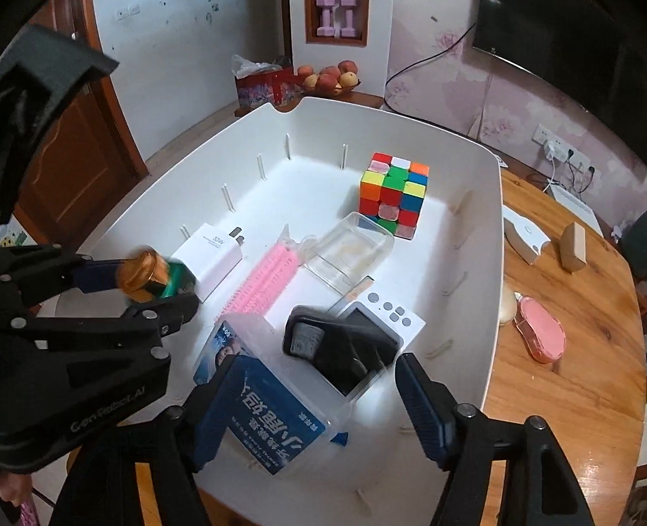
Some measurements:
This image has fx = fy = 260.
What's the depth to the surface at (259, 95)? 80.3 centimeters
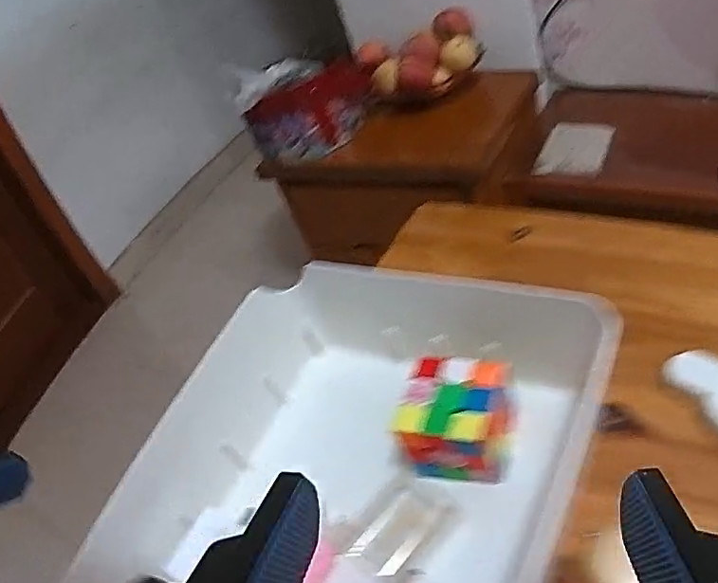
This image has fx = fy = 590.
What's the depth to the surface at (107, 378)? 167.0 centimeters
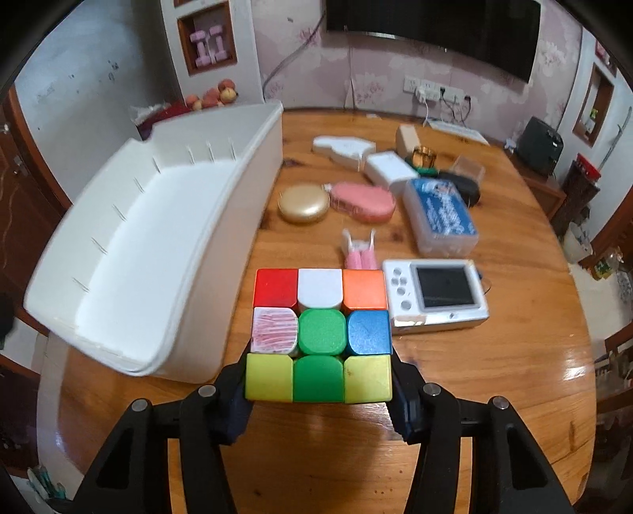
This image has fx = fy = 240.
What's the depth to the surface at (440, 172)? 25.6 centimeters
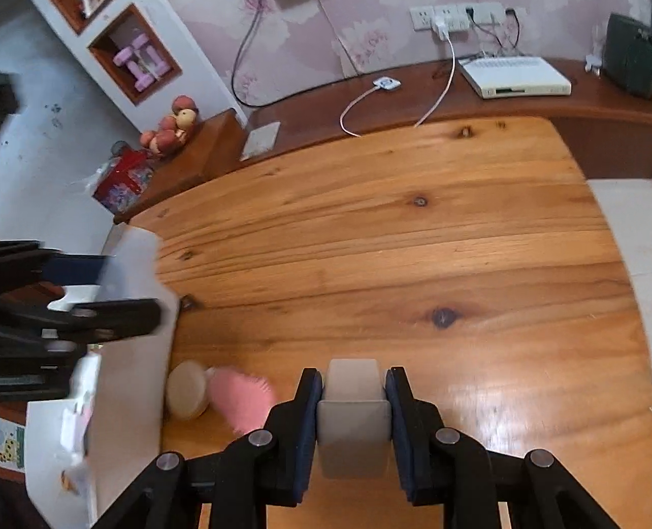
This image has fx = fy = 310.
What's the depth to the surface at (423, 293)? 22.4 centimeters
